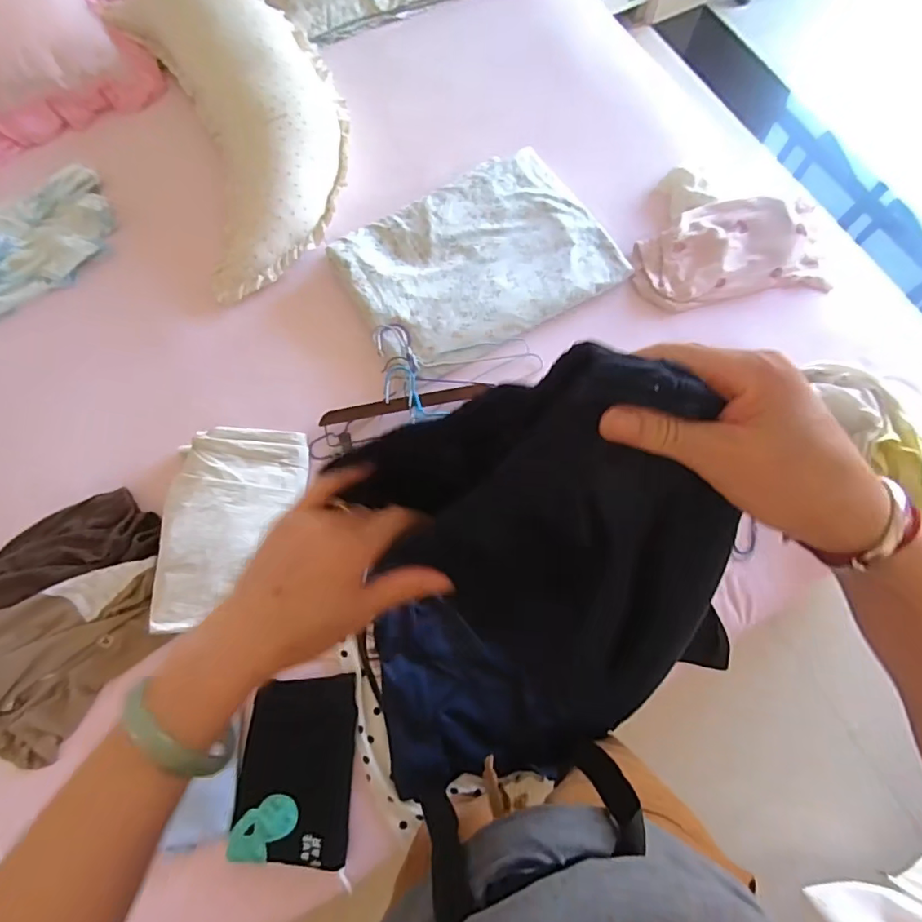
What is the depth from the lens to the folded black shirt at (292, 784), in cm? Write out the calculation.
Edge pixels: (309, 678), (291, 865)
True size parallel to the image plane ≈ 27.9 cm
Size in the image = √((309 - 291)² + (865 - 678)²) = 188 px
Focal length ≈ 530 px
Distance from the camera = focal length × true size / size in the image = 530 × 27.9 / 188 = 78.7 cm
